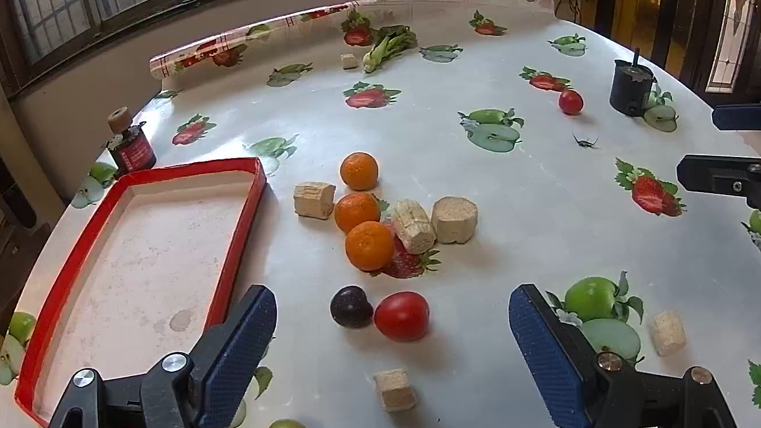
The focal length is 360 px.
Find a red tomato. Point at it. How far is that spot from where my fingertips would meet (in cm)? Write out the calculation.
Where the fingertips would meet: at (390, 286), depth: about 13.1 cm
Red tomato: at (401, 316), depth: about 20.4 cm
Ahead = object depth - fingertip depth = 20.4 - 13.1 = 7.3 cm
Right of the fingertips: about 0.6 cm
Down from the fingertips: about 3.8 cm
Total distance = sqrt(ahead^2 + right^2 + down^2) = sqrt(7.3^2 + 0.6^2 + 3.8^2) = 8.3 cm
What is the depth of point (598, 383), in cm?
6.5
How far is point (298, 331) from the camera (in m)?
0.226
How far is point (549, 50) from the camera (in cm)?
58.3
